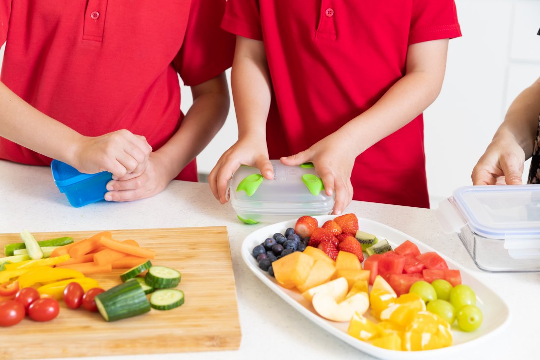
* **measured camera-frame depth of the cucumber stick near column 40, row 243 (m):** 1.08
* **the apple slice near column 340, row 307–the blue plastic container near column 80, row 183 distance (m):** 0.48
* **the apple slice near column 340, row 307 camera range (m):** 0.93
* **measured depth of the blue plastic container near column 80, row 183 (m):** 1.22
